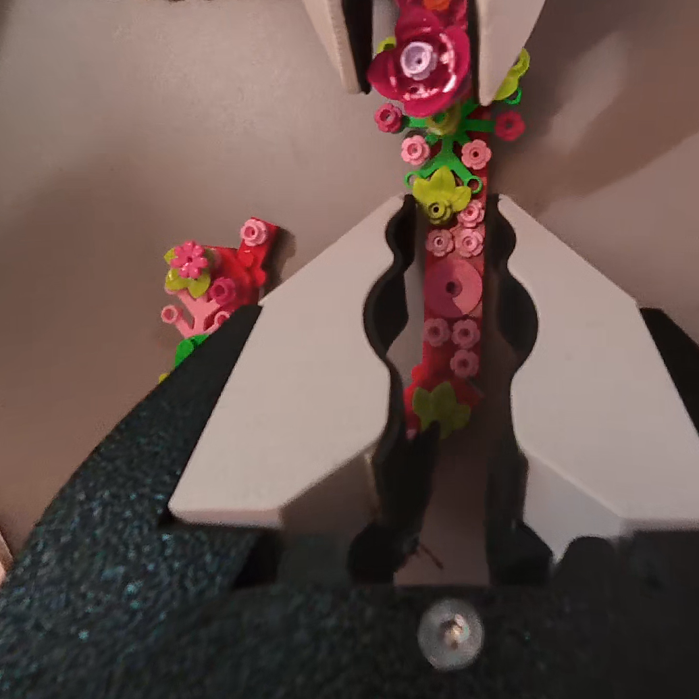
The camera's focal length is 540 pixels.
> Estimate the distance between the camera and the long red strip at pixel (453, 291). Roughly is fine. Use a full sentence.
The distance from the camera to the long red strip at pixel (453, 291) is 14 cm.
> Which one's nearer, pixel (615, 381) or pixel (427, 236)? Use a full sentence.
The nearer to the camera, of pixel (615, 381) and pixel (427, 236), is pixel (615, 381).
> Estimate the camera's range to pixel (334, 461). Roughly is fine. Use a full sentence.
The estimated depth of pixel (334, 461) from the camera is 7 cm.
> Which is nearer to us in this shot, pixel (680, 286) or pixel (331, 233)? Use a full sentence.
Out of pixel (680, 286) and pixel (331, 233), closest to the camera is pixel (680, 286).
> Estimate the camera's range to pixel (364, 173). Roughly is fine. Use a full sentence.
From where the picture was taken, pixel (364, 173) is about 16 cm away.
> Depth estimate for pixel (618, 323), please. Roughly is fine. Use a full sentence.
Pixel (618, 323) is at a depth of 9 cm.
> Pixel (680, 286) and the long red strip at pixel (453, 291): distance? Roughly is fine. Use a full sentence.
The distance separating pixel (680, 286) and the long red strip at pixel (453, 291) is roughly 6 cm.
